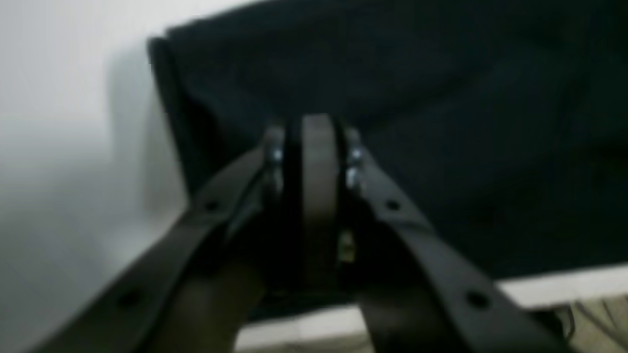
Of the point at (423, 25) and the point at (227, 264), the camera is closer to the point at (227, 264).
The point at (459, 21) is at a depth of 8 in.
In this image, the depth of the point at (458, 115) is roughly 8 in.
The estimated depth of the point at (548, 194) from the camera is 8 in.
